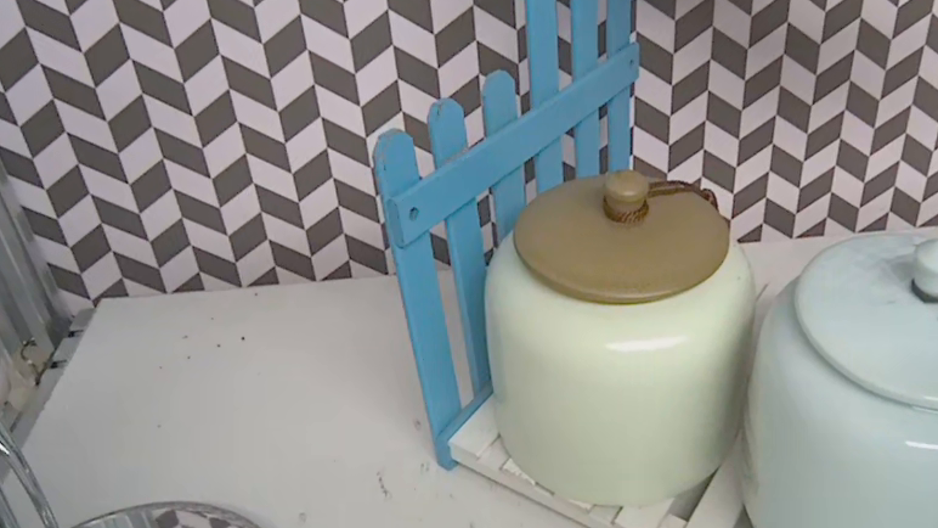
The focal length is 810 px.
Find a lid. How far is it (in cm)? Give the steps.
Pixel: (626, 237)
Endpoints: (523, 261), (722, 215)
Apparent size = √((722 - 523)² + (261 - 215)²) = 204 px
Actual size ≈ 9.9 cm
Distance = focal length · actual size / apparent size = 810 · 9.9 / 204 = 39.3 cm
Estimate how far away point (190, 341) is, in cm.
52.3
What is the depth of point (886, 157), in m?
0.606
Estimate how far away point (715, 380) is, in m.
0.377
